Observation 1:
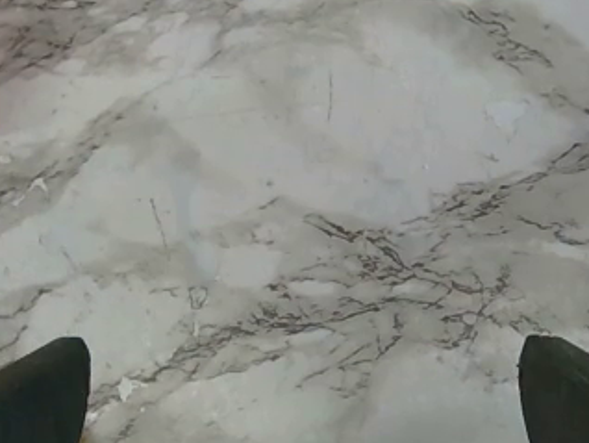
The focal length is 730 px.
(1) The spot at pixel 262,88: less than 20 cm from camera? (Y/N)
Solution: N.
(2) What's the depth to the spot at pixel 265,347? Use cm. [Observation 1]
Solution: 27.1 cm.
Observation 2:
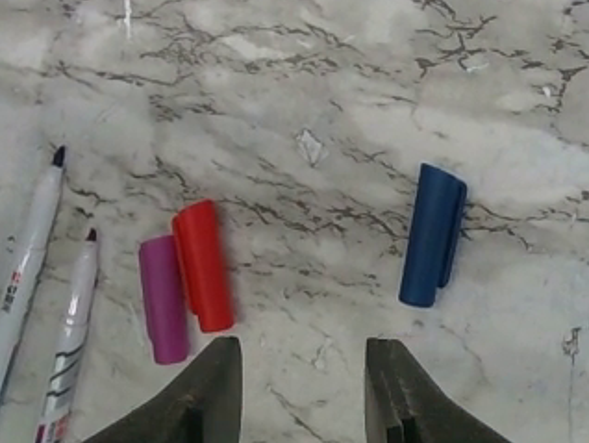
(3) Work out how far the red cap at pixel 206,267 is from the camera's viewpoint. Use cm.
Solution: 23.2 cm.
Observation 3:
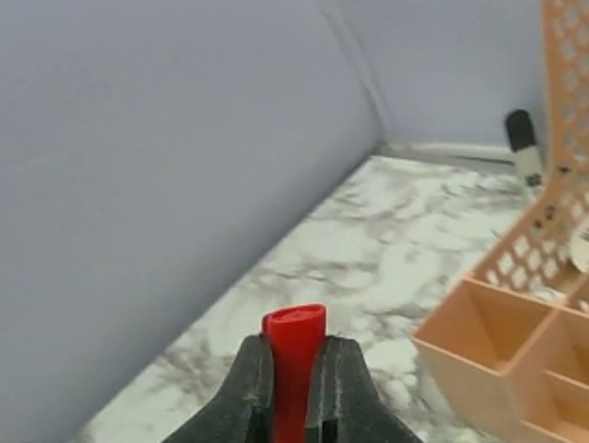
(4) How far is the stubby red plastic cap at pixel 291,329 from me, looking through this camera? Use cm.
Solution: 13.7 cm.
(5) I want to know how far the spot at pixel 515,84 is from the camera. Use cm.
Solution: 73.0 cm.
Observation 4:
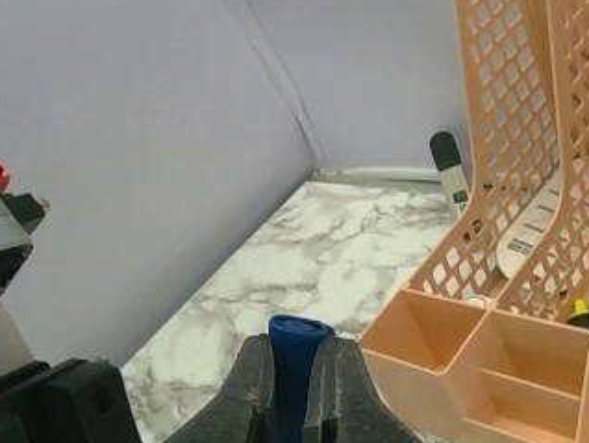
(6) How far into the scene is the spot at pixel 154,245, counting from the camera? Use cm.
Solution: 85.8 cm.
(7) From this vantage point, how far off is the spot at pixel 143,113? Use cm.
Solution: 83.3 cm.
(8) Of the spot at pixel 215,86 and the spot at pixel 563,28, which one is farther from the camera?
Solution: The spot at pixel 215,86.
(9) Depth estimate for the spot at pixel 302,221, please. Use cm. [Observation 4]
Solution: 88.3 cm.
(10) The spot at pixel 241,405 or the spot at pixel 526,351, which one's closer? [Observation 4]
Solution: The spot at pixel 241,405.
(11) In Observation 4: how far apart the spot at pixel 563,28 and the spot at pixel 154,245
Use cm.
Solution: 52.0 cm.
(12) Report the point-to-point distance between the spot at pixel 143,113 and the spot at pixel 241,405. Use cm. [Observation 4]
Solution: 76.2 cm.
